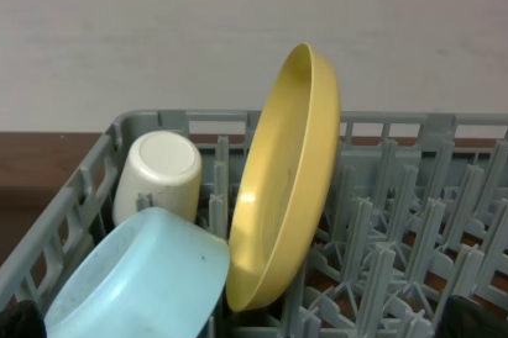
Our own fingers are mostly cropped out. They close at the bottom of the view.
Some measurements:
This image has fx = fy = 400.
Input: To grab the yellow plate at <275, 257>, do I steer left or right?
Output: right
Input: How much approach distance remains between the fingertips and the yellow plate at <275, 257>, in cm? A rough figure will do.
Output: 10cm
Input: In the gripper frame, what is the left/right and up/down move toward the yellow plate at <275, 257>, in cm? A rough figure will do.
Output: 2cm right, 5cm down
